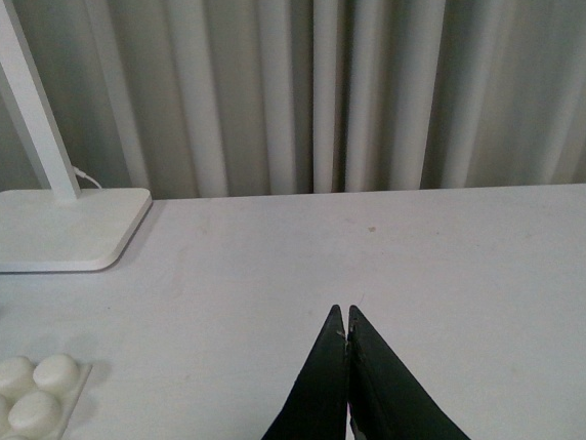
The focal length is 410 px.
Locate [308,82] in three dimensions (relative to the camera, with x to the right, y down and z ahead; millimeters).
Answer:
(21, -178, 528)

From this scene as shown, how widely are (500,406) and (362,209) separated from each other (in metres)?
0.280

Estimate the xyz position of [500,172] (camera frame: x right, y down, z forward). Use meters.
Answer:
(0.312, -0.071, 0.605)

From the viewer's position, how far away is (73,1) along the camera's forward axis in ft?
1.584

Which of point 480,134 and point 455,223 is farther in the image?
point 480,134

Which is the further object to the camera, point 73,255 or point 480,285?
point 73,255

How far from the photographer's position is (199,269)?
42.4 cm

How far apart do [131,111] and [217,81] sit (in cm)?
11.6

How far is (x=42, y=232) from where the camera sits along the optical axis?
46.4 centimetres

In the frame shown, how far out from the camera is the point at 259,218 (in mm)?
502

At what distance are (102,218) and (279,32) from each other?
11.84 inches

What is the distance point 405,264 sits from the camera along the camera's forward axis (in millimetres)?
420

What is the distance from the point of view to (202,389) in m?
0.303

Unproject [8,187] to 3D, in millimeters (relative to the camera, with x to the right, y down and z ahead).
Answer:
(-426, -49, 615)

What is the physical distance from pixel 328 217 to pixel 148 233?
0.215 m

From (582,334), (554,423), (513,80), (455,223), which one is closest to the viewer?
(554,423)

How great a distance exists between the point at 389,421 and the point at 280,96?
495 millimetres

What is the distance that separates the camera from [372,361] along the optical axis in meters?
0.077

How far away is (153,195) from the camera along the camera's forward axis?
23.72 inches

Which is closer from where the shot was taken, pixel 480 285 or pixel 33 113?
pixel 480 285

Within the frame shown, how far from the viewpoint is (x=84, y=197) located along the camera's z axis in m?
0.530

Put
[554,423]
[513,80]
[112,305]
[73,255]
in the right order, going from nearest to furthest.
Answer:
[554,423], [112,305], [73,255], [513,80]

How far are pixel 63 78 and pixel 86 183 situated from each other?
145 millimetres
